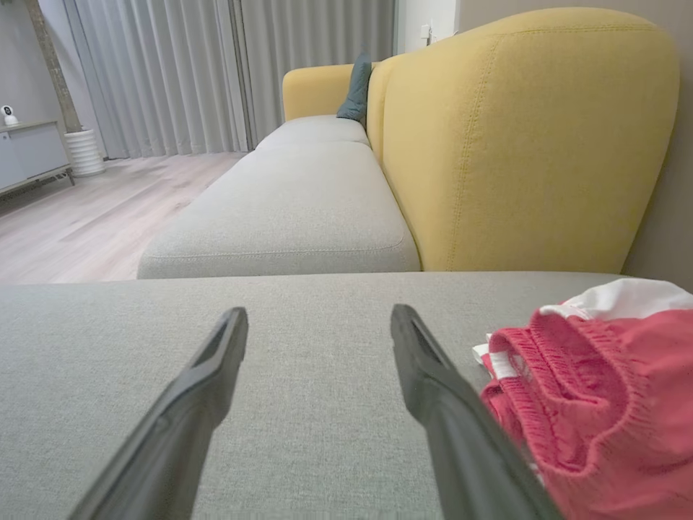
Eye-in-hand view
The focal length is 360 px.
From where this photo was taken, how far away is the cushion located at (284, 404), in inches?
Its depth is about 10.7 in.
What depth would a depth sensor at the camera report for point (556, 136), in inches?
20.2 in.
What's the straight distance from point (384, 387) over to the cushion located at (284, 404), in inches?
roughly 3.2 in
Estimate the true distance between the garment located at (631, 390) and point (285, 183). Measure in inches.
Somewhere around 34.2 in.
